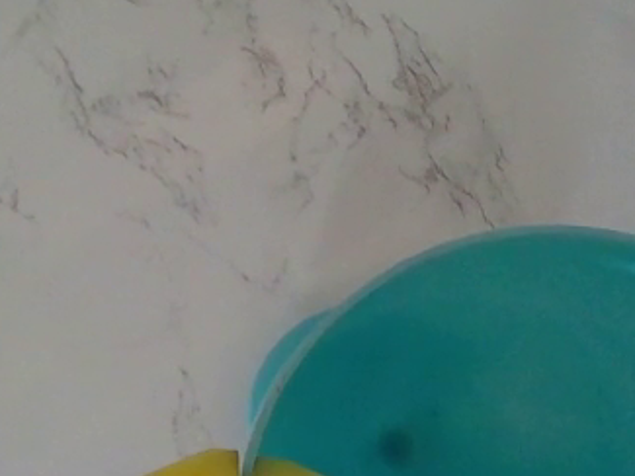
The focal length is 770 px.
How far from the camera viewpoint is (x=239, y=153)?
273mm

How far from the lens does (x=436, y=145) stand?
0.935ft

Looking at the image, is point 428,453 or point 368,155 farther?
point 368,155

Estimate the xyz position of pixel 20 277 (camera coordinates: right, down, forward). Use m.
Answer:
(-0.101, 0.014, 0.253)

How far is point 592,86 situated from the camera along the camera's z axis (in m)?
0.299

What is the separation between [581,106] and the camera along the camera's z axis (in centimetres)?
29.7

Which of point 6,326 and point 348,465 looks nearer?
point 348,465

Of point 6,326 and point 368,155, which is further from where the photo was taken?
point 368,155

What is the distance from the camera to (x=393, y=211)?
278 millimetres

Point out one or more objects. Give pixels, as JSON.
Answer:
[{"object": "teal glass", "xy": [550, 410]}]

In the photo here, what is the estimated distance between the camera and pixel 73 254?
257 mm

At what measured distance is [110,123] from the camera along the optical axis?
0.268 metres

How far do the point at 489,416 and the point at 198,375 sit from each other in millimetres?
141

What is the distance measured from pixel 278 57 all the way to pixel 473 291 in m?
0.178

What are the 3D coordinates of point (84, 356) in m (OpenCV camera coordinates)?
(-0.077, 0.039, 0.251)

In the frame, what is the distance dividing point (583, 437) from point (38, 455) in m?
0.177

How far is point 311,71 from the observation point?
0.929ft

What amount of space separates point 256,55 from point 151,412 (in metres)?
0.133
